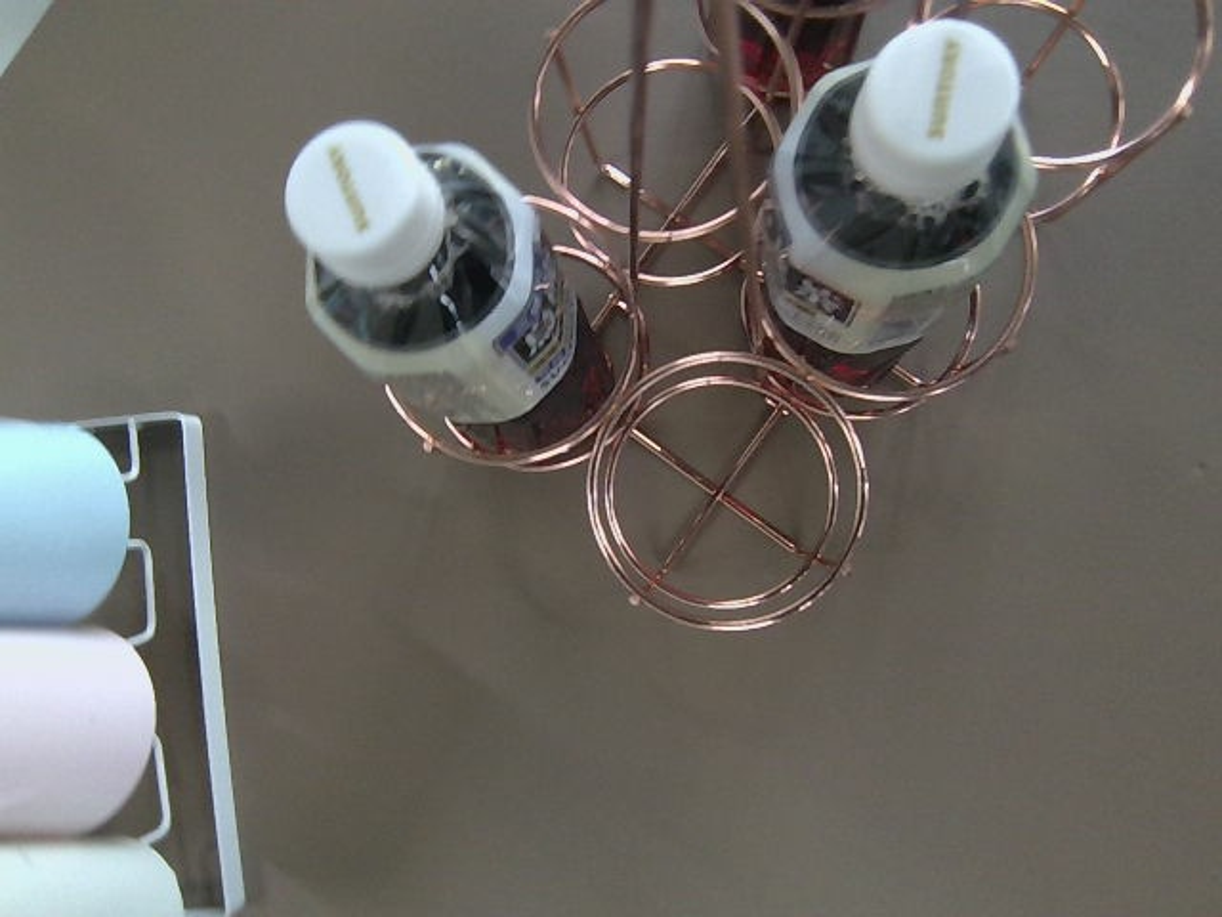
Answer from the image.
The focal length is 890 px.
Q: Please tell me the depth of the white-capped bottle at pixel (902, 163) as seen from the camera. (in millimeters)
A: about 206 millimeters
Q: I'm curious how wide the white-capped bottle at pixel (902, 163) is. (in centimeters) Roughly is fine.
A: about 6 centimeters
